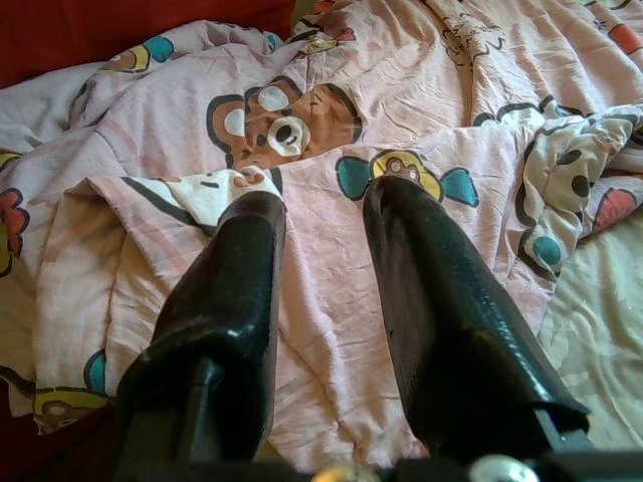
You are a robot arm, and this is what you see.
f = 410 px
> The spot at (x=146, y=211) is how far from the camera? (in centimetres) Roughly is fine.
32 cm
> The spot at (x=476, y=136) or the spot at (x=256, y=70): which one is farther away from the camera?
The spot at (x=256, y=70)
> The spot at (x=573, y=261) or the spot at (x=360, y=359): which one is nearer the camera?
The spot at (x=360, y=359)
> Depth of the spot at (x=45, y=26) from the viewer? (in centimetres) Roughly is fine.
39 cm
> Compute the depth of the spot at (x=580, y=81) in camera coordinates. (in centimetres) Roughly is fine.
56 cm
